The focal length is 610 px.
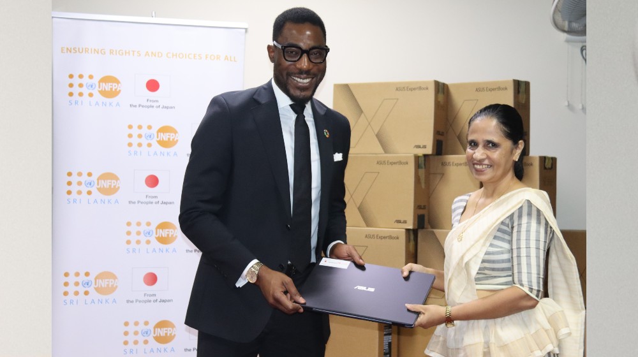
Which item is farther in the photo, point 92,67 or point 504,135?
point 92,67

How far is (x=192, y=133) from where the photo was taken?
11.1 ft

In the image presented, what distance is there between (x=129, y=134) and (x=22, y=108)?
2.32 m

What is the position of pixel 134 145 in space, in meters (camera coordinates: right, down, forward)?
(-1.00, -0.18, 3.34)

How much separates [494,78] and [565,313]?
2.58 meters

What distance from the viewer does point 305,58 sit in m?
1.76

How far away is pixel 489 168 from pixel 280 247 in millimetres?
736

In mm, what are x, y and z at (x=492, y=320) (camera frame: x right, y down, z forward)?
(519, 424, 1833)

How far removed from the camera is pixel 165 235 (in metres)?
3.36

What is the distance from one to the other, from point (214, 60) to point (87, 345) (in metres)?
1.69

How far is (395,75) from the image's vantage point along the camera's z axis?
420 cm

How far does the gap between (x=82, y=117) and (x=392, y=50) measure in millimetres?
2061

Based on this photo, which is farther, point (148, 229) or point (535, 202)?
point (148, 229)

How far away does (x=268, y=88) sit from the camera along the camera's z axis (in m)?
1.86

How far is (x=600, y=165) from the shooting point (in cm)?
101

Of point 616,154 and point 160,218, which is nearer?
point 616,154

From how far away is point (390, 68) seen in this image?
13.8ft

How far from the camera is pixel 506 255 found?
1810 mm

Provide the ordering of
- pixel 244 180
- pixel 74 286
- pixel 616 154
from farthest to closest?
pixel 74 286 → pixel 244 180 → pixel 616 154

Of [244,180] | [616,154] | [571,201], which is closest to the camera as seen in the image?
[616,154]

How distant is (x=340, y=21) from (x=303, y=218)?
2.75 m

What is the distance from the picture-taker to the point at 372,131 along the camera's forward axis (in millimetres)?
3393

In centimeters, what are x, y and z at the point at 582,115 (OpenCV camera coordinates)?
(172, -41, 402)
